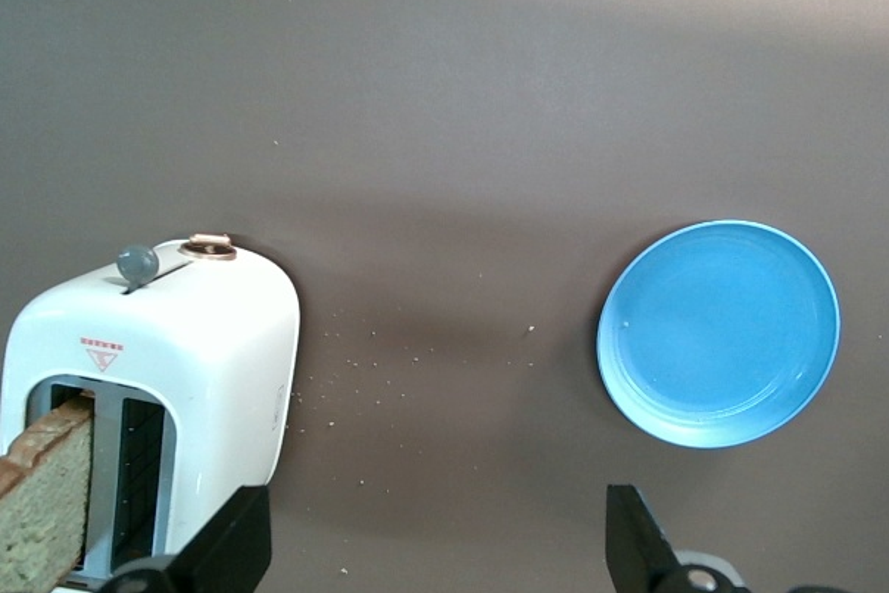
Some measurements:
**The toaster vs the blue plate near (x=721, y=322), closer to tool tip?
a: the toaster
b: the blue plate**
a

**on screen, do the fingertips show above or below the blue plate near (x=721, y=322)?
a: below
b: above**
a

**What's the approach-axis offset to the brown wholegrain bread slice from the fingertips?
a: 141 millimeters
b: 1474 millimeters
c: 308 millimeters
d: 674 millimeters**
a

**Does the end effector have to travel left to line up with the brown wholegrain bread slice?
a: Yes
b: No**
a

